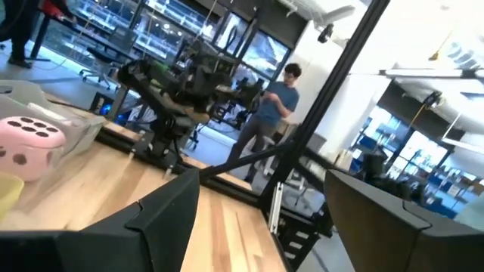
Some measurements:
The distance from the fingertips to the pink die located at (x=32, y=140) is 41 centimetres.
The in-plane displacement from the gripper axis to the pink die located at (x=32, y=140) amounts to 33 centimetres left and 7 centimetres down.
